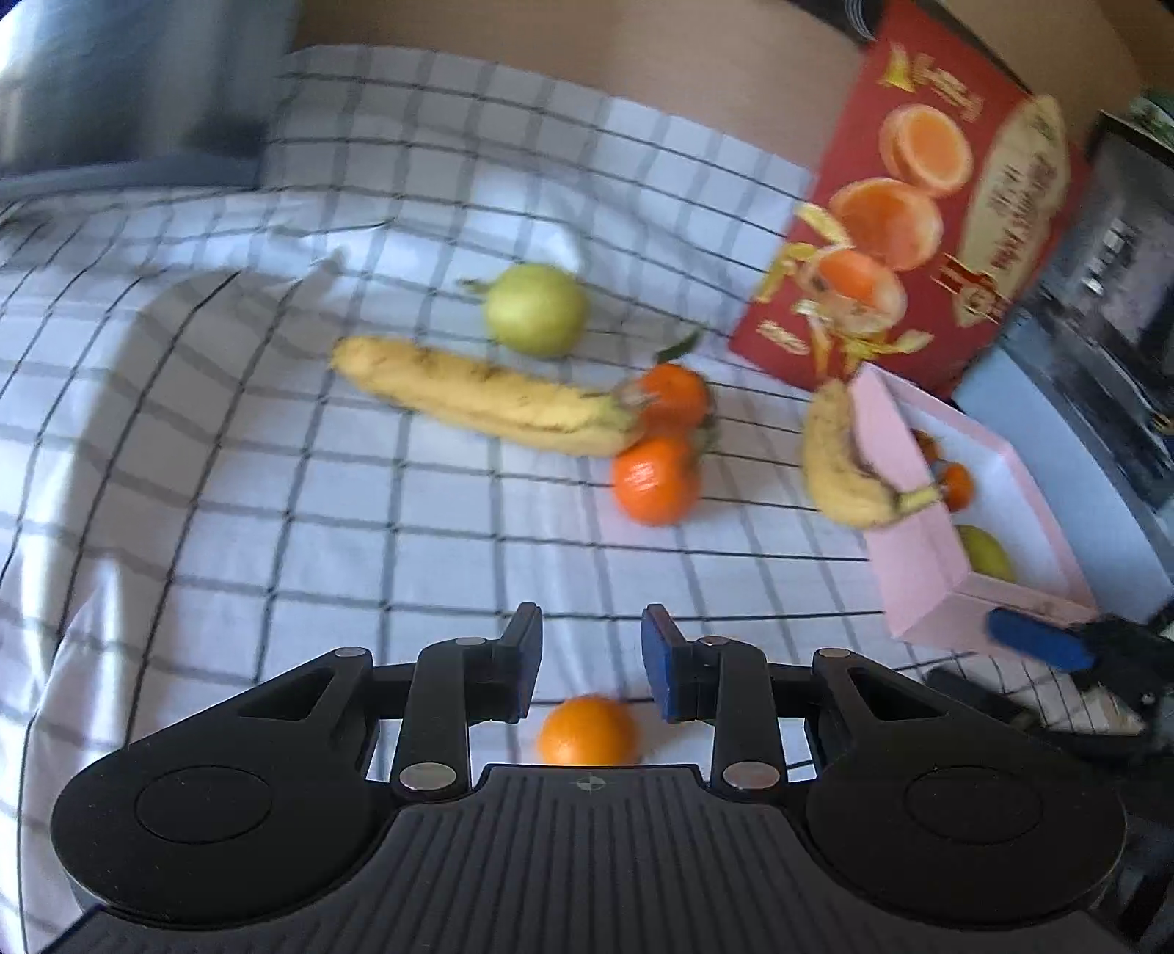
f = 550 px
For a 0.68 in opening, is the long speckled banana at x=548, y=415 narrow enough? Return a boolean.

false

